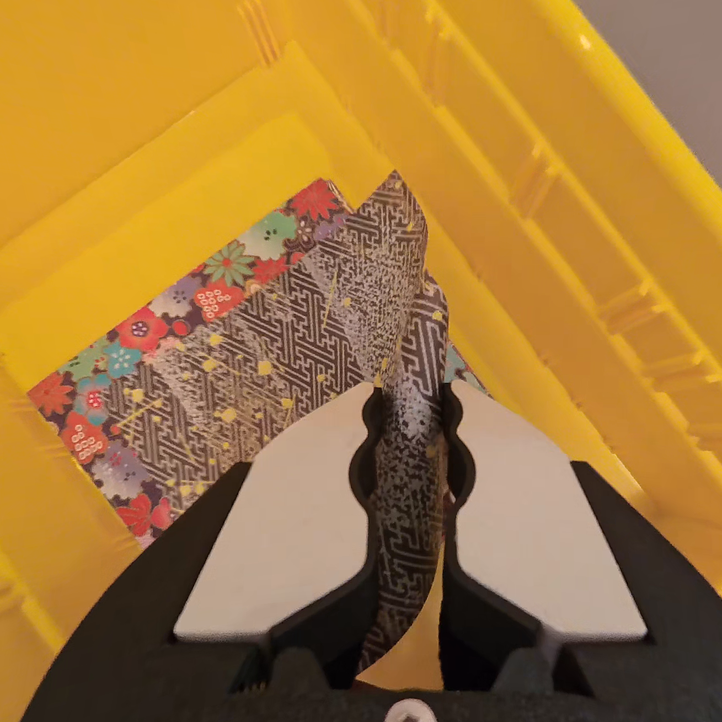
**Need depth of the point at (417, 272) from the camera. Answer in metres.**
Approximately 0.151 m.

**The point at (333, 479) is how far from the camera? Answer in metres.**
Approximately 0.088 m.

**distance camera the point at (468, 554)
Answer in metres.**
Approximately 0.068 m.

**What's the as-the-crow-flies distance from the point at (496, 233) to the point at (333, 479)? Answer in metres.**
Approximately 0.114 m.

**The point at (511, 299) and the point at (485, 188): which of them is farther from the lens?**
The point at (511, 299).

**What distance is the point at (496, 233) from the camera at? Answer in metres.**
Approximately 0.161 m.

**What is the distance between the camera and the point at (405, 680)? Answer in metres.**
Approximately 0.166 m.

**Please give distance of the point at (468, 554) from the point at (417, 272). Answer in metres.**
Approximately 0.102 m.

